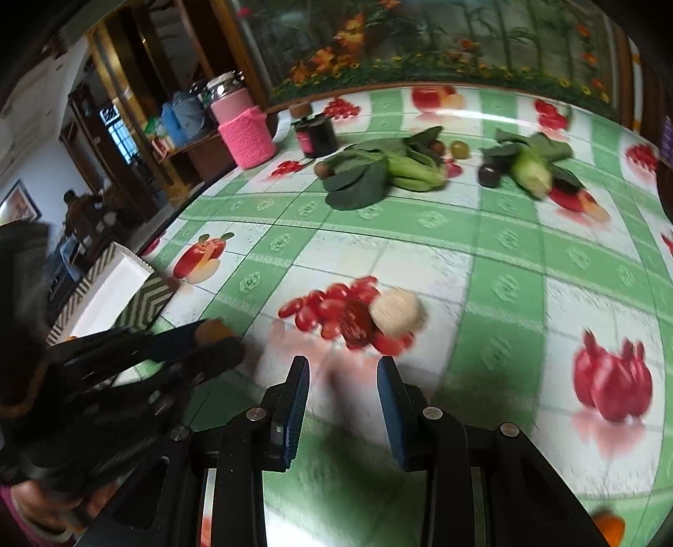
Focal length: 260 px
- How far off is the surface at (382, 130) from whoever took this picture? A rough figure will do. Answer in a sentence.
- The estimated depth of the surface at (382, 130) from the camera is 0.37 metres.
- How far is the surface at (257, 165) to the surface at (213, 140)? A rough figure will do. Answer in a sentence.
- The surface at (257, 165) and the surface at (213, 140) are 1.14 metres apart.
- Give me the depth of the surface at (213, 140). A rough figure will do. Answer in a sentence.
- The surface at (213, 140) is at a depth of 1.14 metres.
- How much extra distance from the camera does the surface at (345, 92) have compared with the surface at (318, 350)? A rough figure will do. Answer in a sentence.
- The extra depth of the surface at (345, 92) over the surface at (318, 350) is 0.70 metres.
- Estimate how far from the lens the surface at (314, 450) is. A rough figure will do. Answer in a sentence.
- The distance from the camera to the surface at (314, 450) is 0.12 metres.
